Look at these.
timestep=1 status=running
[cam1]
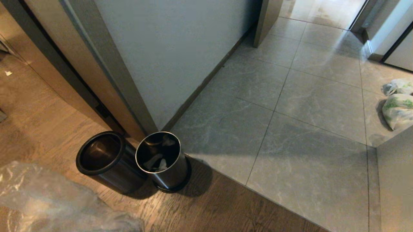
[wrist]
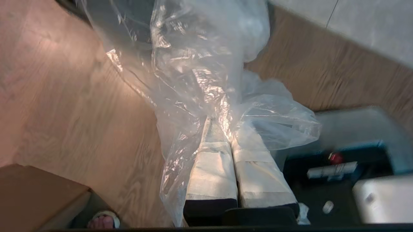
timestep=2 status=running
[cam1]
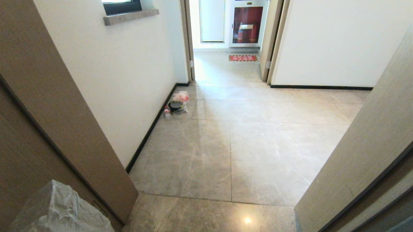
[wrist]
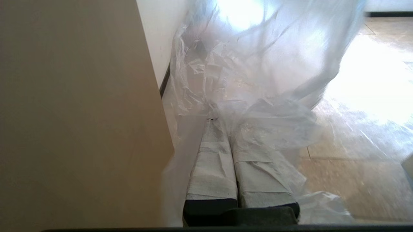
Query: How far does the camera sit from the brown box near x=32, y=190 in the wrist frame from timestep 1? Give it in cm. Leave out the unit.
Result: 62.5
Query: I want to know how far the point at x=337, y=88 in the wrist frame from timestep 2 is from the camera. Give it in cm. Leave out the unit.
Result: 123.4
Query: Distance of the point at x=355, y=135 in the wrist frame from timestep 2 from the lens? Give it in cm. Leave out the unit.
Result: 99.1
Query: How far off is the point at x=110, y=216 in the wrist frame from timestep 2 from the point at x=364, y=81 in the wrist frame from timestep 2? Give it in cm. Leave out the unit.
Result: 151.1
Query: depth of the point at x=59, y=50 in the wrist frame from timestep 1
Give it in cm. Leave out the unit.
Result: 72.0
